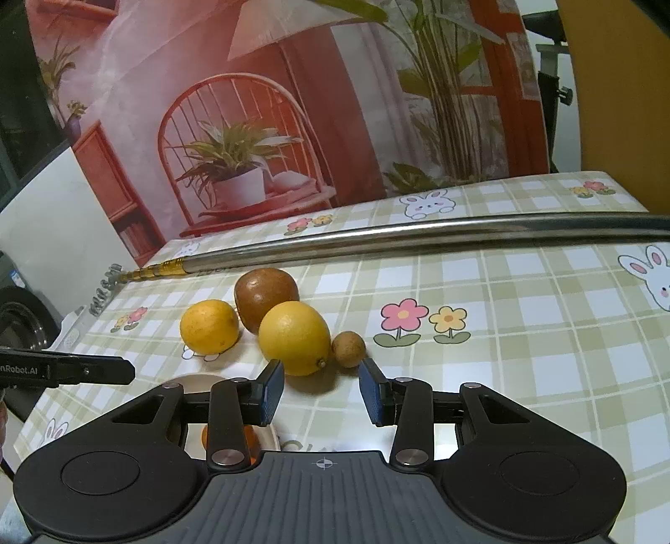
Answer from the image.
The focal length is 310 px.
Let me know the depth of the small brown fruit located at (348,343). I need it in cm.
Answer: 23.4 cm
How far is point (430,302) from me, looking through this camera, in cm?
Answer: 26.7 cm
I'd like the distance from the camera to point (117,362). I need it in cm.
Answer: 19.0 cm
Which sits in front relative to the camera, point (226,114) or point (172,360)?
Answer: Point (172,360)
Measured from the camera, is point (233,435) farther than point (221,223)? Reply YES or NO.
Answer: NO
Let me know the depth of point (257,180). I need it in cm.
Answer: 71.2 cm
